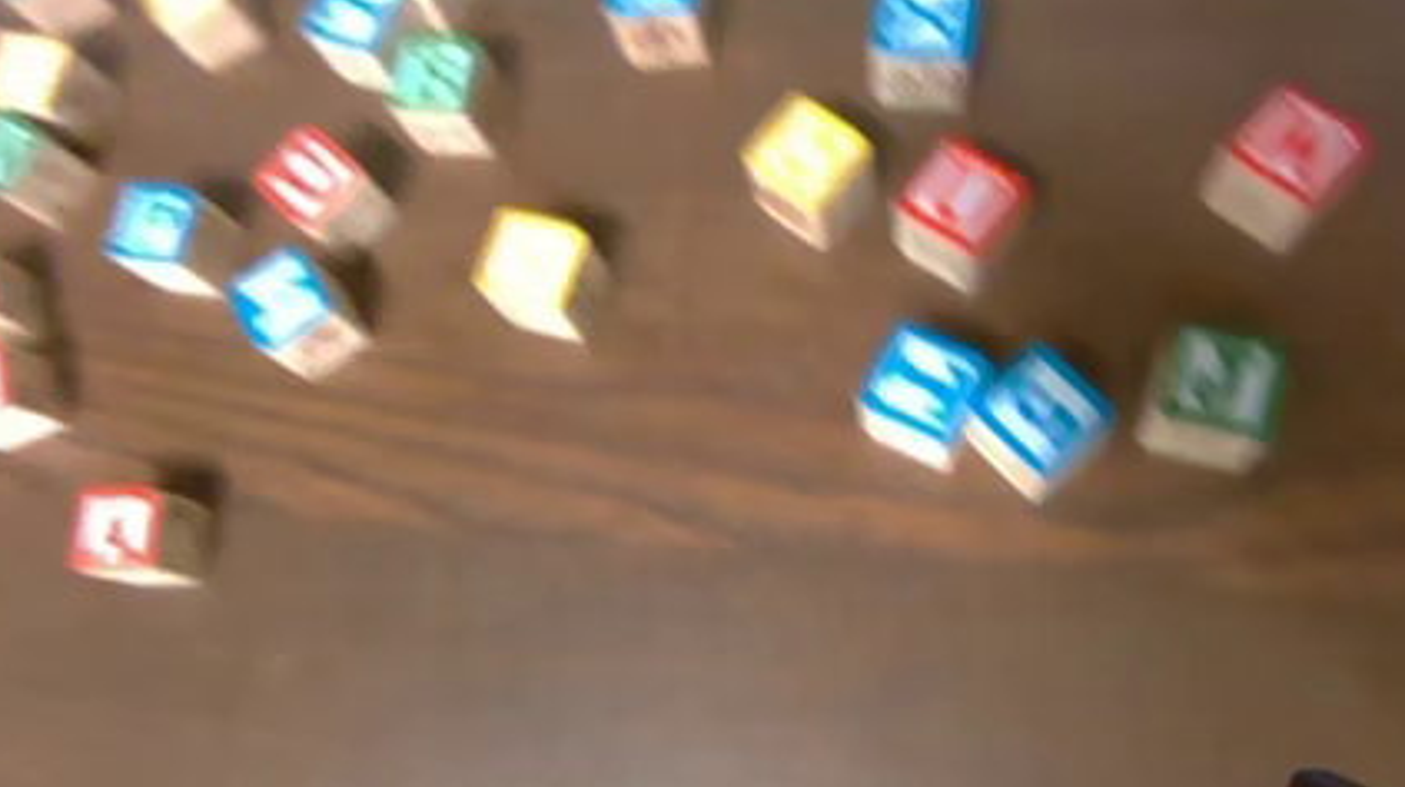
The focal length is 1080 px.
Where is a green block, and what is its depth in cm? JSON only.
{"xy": [1220, 373], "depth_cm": 30.9}
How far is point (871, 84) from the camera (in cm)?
38.3
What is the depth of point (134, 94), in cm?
45.0
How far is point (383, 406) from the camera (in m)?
0.394
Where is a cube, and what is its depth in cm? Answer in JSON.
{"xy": [1287, 164], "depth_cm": 31.8}
